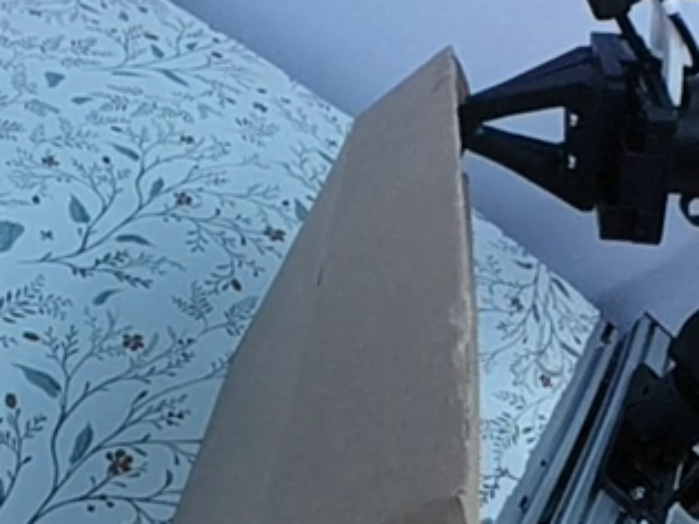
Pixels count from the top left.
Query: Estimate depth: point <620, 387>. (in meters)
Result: about 0.657 m
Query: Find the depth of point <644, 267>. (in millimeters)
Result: about 777 mm
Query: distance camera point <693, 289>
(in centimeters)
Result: about 75.9 cm
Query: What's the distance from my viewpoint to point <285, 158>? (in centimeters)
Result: about 68.6 cm
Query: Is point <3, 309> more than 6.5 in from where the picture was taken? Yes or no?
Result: yes
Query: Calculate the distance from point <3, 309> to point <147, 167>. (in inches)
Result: about 8.1 in
